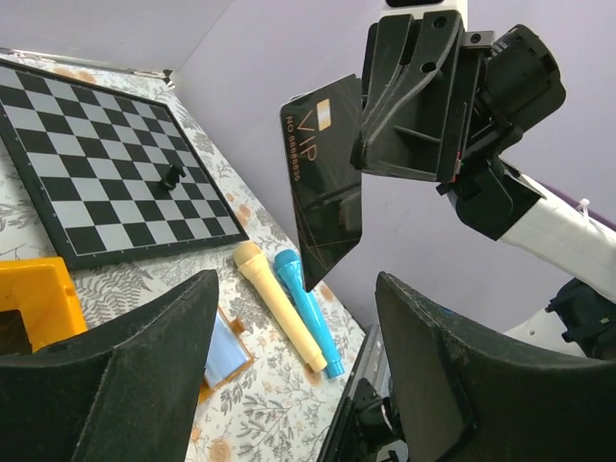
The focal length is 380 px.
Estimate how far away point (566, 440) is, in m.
0.049
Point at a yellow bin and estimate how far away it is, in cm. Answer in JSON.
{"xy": [37, 288], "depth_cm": 31.5}
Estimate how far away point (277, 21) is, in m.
0.774
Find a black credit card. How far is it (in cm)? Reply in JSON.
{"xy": [321, 119], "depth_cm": 14.6}
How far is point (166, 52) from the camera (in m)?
0.801
